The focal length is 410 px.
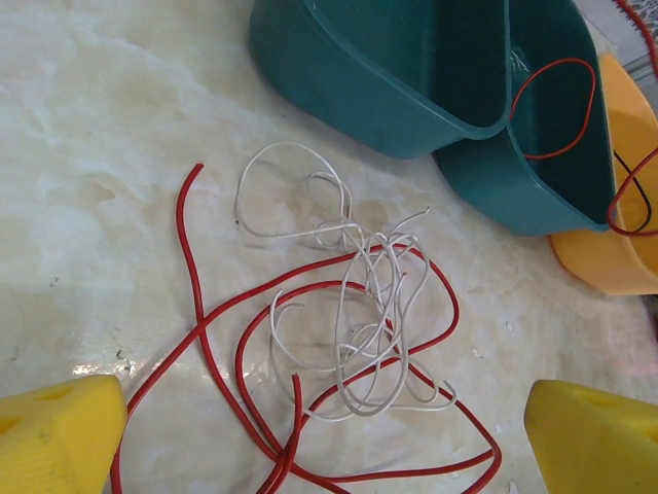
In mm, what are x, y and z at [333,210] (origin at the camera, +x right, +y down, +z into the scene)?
(7, -24, 240)

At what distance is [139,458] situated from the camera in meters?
0.155

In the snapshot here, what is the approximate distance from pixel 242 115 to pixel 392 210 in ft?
0.371

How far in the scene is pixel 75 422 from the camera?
0.255ft

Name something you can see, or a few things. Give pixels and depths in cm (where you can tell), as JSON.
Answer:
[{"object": "whitish cable", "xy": [355, 309]}, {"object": "desk", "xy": [92, 124], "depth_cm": 17.2}]

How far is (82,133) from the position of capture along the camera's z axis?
0.555ft

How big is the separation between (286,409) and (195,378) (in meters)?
0.048

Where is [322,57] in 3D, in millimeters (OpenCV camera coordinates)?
(0, -89, 186)

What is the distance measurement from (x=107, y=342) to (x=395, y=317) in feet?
0.487

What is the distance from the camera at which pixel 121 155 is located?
0.579 feet

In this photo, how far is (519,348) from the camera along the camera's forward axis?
321 mm

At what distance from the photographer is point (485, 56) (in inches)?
10.73

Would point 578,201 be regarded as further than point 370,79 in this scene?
Yes

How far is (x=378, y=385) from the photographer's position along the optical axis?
0.230 metres

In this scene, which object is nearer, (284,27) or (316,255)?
(284,27)

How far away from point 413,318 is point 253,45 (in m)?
0.187

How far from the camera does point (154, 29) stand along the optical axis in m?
0.199

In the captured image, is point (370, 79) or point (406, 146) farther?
point (406, 146)
